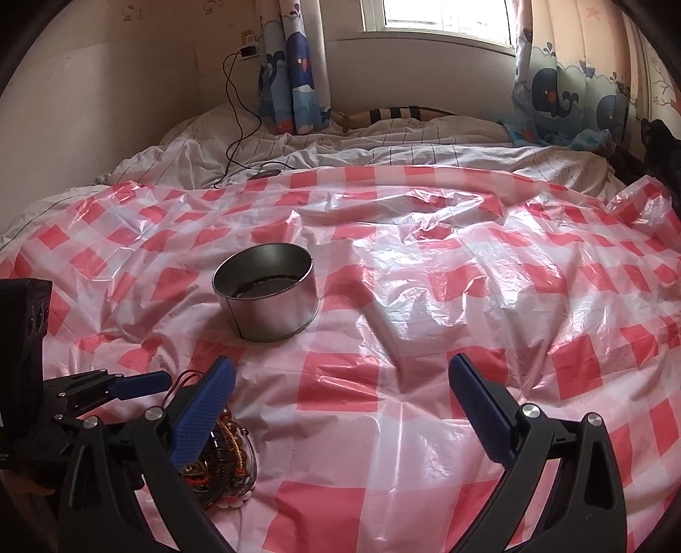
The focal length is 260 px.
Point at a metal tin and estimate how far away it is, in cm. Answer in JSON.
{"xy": [266, 286], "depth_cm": 27.5}
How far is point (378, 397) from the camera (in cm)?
17.6
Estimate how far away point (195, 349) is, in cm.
21.5
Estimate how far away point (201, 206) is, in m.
0.49
